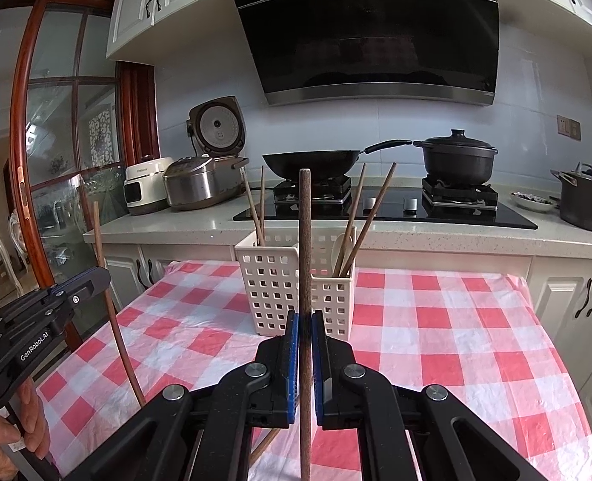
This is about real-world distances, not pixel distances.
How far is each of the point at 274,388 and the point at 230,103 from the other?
1118mm

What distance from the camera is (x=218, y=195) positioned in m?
0.932

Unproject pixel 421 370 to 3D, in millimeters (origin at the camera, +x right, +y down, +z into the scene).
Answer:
(159, 164, 276)

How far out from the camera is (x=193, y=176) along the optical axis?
33.44 inches

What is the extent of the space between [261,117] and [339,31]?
0.532 meters

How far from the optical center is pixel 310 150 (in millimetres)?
1083

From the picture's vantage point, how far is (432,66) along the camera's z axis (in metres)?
0.684

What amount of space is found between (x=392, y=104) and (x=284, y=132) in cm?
47.5

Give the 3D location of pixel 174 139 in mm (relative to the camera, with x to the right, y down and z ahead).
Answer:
(-673, -565, 1270)

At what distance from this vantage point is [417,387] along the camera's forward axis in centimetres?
25.4

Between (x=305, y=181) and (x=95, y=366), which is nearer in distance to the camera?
(x=305, y=181)

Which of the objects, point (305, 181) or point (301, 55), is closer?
point (305, 181)

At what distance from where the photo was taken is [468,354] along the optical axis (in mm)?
281

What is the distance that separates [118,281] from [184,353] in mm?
794

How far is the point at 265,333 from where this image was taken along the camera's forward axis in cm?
38.0

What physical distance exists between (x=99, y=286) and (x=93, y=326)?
6.785 feet

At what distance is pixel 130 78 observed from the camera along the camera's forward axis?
108.2 centimetres

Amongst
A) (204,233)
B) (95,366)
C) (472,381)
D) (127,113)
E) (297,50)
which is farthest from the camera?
(127,113)

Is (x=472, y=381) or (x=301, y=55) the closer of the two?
(x=472, y=381)

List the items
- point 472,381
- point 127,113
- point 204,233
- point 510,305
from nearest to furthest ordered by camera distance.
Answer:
point 472,381 → point 510,305 → point 204,233 → point 127,113

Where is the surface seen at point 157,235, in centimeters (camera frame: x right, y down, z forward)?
(-41.1, -1.9, 70.3)

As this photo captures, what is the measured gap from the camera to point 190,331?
403 mm

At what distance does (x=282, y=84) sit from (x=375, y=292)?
0.843m
